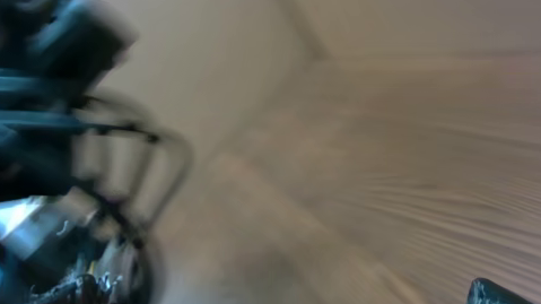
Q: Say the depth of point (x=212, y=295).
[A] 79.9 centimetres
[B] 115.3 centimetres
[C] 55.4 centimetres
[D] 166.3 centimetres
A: [C]
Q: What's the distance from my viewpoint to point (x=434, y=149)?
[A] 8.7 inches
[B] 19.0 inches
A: [B]
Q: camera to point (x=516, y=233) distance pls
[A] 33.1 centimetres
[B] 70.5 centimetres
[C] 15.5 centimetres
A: [A]
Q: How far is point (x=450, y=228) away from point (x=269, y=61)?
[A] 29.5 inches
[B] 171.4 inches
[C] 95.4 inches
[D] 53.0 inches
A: [A]
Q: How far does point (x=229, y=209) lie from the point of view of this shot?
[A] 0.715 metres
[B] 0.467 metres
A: [A]
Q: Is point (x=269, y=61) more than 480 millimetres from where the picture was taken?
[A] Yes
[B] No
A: [A]
